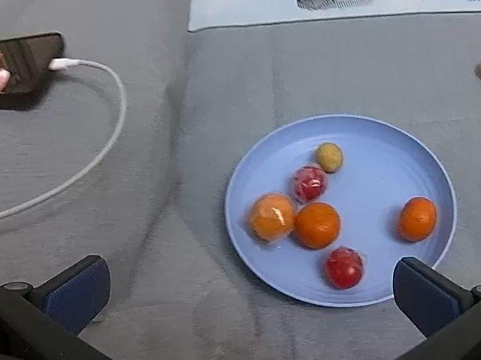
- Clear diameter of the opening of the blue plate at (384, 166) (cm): 18.4
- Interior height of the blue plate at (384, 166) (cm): 2.0
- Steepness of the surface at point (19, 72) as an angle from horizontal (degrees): 5
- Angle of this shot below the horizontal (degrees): 52
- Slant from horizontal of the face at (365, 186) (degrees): 2
